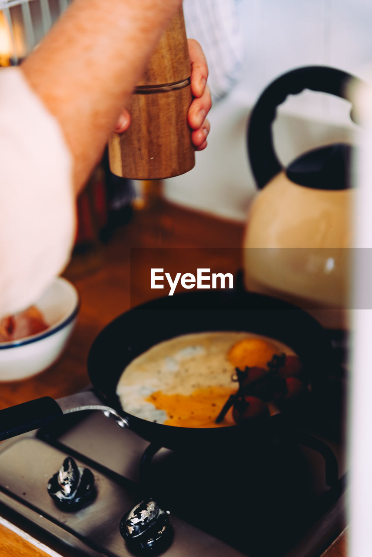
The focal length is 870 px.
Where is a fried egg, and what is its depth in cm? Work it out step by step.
Pixel: (192, 376)
Edges: (121, 404), (280, 342)
Apparent size = sqrt((280 - 121)^2 + (404 - 342)^2) = 171 px
True size: about 16.0 cm
Depth = focal length * true size / apparent size = 870 * 16.0 / 171 = 81.4 cm
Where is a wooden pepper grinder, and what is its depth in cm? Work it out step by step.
Pixel: (159, 115)
Edges: (143, 178), (182, 11)
Apparent size = sqrt((182 - 143)^2 + (178 - 11)^2) = 171 px
True size: about 11.2 cm
Depth = focal length * true size / apparent size = 870 * 11.2 / 171 = 57.0 cm
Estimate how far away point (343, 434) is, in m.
0.773
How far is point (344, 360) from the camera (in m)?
0.849
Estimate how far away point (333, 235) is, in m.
0.825
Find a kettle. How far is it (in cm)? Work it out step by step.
Pixel: (301, 206)
Edges: (296, 68), (306, 309)
Apparent size = sqrt((306 - 296)^2 + (309 - 68)^2) = 241 px
True size: about 23.5 cm
Depth = focal length * true size / apparent size = 870 * 23.5 / 241 = 84.8 cm
